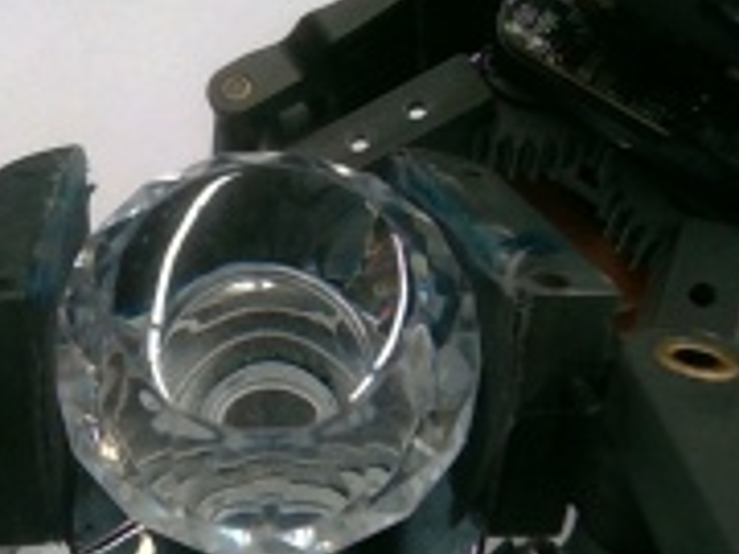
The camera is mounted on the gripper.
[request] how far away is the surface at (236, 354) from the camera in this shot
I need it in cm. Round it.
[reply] Its depth is about 9 centimetres.
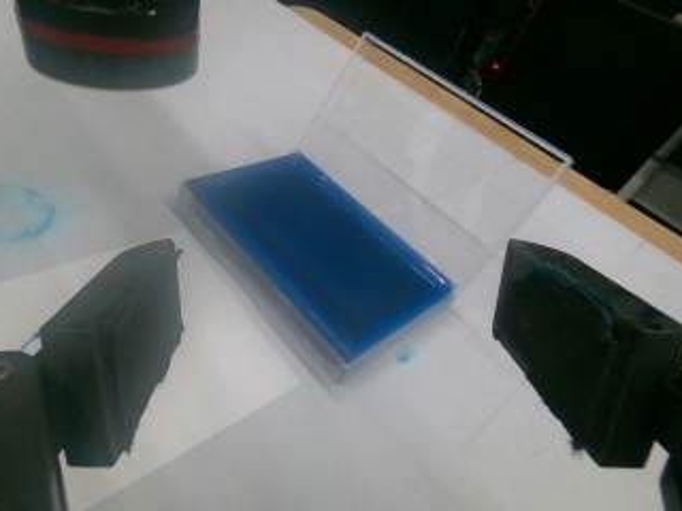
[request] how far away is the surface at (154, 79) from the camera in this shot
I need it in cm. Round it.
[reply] Its depth is about 13 centimetres.
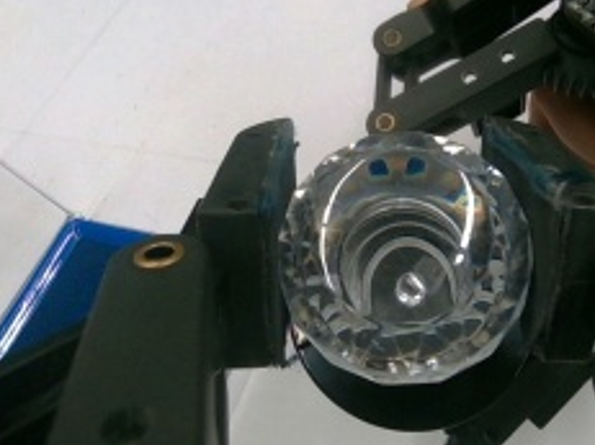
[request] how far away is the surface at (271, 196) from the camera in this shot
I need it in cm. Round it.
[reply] Its depth is about 9 centimetres.
